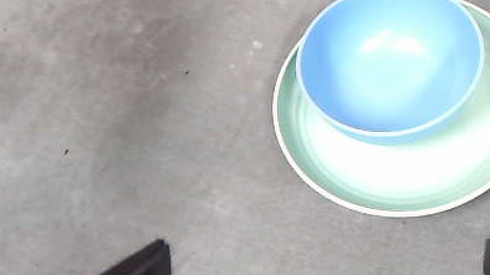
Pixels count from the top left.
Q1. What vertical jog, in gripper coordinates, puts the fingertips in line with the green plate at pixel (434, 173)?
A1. Down: 4.5 inches

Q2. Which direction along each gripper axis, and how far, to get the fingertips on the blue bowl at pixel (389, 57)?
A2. Right: 2.1 inches, down: 2.0 inches, forward: 14.2 inches

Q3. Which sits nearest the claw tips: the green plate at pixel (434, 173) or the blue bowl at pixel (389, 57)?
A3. The green plate

